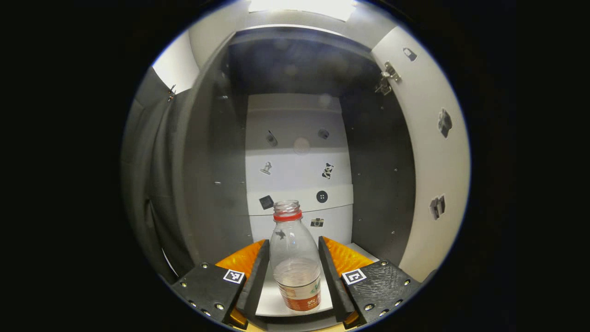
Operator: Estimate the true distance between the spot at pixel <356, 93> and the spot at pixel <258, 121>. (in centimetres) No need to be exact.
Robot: Roughly 32 centimetres.
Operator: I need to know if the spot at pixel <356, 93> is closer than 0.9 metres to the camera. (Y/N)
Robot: Y
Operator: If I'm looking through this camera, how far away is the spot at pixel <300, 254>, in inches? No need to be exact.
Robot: Roughly 4 inches from the viewpoint.
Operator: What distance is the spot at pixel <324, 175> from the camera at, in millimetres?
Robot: Looks like 462 millimetres.
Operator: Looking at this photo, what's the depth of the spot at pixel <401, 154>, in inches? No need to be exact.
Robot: It's roughly 9 inches from the lens.
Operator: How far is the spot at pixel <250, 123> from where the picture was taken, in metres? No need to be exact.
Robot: I'd estimate 0.43 metres.
